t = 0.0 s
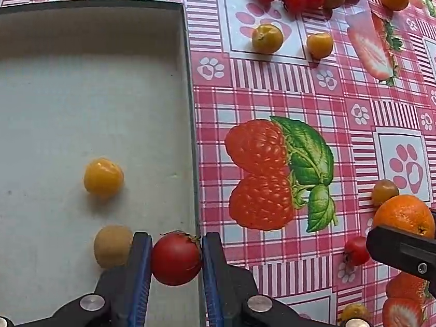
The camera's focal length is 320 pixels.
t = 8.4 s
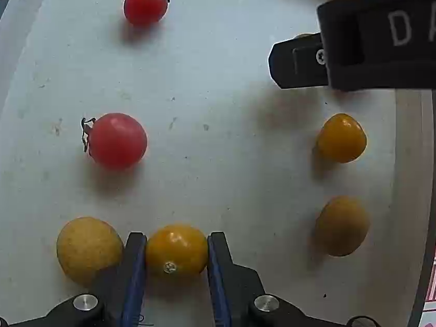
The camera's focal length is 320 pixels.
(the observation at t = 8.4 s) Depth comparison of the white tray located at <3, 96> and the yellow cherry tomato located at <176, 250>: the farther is the white tray.
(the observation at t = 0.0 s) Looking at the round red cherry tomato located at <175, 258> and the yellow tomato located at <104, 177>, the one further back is the yellow tomato.
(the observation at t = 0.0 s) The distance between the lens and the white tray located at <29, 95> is 19.6 centimetres.
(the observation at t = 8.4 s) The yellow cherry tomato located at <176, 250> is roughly 2.1 centimetres across.
